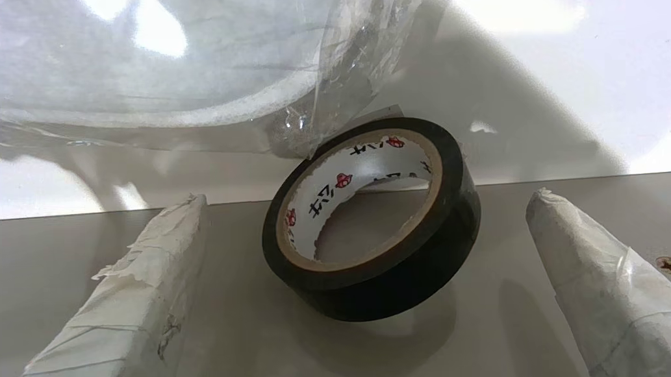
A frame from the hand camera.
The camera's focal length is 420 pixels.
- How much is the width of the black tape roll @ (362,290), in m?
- 0.065 m.
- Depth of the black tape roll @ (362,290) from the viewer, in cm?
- 11.6 cm.
